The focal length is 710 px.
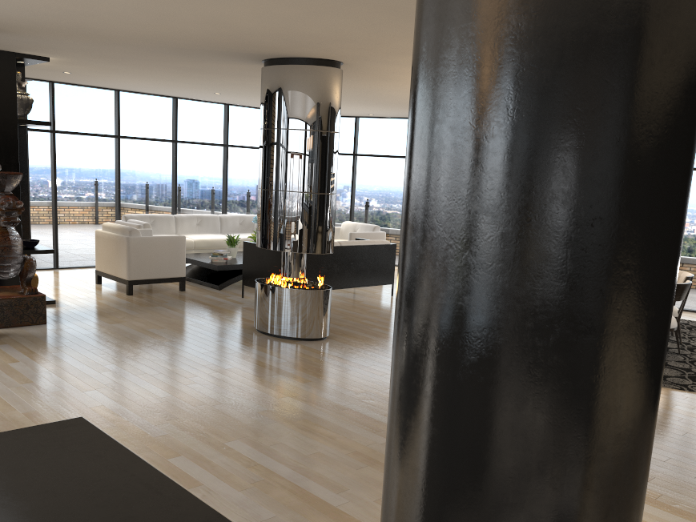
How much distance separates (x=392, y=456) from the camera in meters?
2.31

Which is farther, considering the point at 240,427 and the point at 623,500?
the point at 240,427

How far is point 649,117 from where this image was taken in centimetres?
197

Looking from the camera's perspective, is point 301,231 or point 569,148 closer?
point 569,148

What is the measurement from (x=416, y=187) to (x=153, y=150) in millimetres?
10238

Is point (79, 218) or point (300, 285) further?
point (79, 218)

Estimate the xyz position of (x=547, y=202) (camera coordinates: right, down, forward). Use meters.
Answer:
(0.56, -0.16, 1.98)

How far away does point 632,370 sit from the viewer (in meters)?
2.08

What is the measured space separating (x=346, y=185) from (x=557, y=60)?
1190 centimetres

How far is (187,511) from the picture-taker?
130 cm

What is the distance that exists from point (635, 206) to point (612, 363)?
46 cm

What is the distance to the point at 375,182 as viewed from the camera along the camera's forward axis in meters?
13.5

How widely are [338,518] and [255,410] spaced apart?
65.6 inches

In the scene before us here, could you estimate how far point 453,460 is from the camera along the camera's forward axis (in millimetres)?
2133

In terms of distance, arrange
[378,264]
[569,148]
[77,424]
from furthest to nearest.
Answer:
[378,264] > [569,148] > [77,424]

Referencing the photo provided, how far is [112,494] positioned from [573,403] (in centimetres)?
132

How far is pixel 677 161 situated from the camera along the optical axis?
204 centimetres

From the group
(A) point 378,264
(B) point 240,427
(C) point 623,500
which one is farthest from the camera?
(A) point 378,264

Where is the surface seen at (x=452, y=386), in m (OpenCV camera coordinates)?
(0.32, 0.38, 2.11)

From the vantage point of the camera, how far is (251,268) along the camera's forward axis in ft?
29.9

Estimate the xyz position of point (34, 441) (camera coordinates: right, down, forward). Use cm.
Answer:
(-71, 41, 160)

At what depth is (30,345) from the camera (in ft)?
21.1

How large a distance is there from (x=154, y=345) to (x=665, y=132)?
5.51 m
